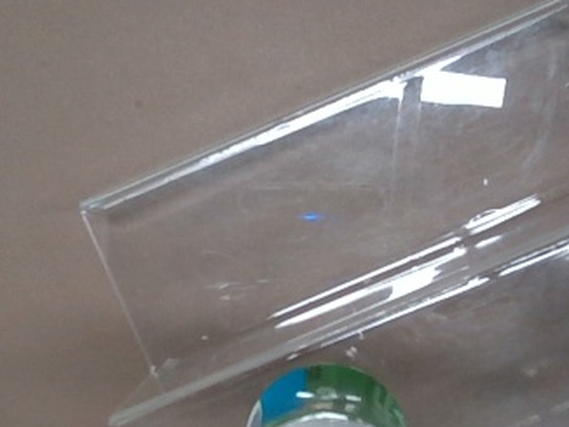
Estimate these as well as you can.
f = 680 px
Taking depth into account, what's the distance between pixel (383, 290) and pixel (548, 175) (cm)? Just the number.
9.0
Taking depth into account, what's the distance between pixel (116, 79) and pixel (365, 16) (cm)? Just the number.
11.5
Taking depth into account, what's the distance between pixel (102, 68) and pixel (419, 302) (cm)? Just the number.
17.8
